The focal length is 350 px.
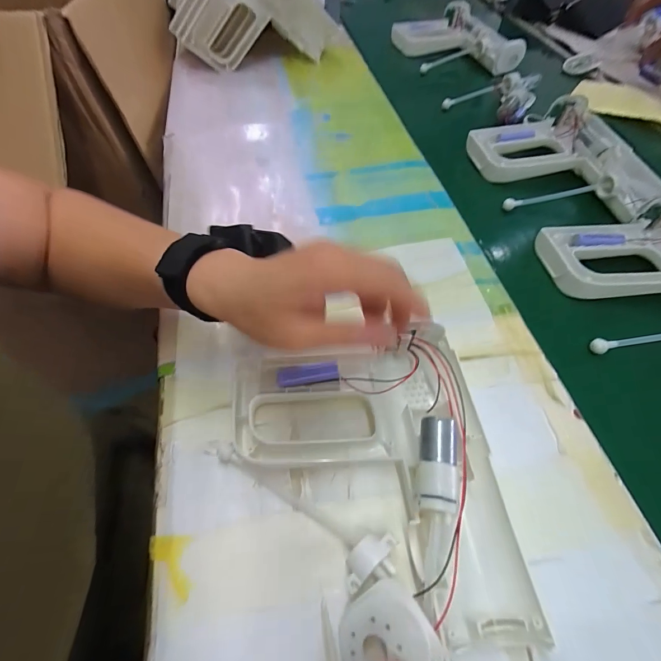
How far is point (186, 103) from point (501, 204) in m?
0.514

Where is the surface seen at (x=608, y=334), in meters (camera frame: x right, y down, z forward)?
(0.268, 0.004, 0.342)

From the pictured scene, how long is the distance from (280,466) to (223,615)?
0.094 meters

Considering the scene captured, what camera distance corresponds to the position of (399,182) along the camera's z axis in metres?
0.436

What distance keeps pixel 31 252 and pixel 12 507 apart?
191 millimetres

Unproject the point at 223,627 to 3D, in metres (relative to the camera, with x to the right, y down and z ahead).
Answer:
(-0.067, 0.186, 0.215)

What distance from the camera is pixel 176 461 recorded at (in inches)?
10.49

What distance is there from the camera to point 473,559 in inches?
8.97

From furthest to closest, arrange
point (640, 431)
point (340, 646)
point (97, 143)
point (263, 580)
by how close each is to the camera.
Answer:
point (97, 143) > point (640, 431) > point (263, 580) > point (340, 646)

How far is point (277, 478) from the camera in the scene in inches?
10.22

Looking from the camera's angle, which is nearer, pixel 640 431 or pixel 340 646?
pixel 340 646

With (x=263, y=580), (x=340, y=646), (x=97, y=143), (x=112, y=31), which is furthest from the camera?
(x=112, y=31)

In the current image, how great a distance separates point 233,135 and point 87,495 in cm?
50.6

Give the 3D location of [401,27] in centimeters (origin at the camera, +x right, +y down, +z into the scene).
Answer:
(14.4, -62.3, 71.1)

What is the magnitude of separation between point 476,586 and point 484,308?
0.744ft

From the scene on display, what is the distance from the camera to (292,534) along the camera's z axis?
243 mm

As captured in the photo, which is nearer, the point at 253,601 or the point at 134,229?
the point at 253,601

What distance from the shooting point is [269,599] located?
0.222 metres

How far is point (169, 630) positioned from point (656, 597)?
304 mm

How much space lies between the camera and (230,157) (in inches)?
19.47

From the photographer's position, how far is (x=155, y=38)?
2.066 ft

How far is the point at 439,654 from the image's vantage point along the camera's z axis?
188 millimetres
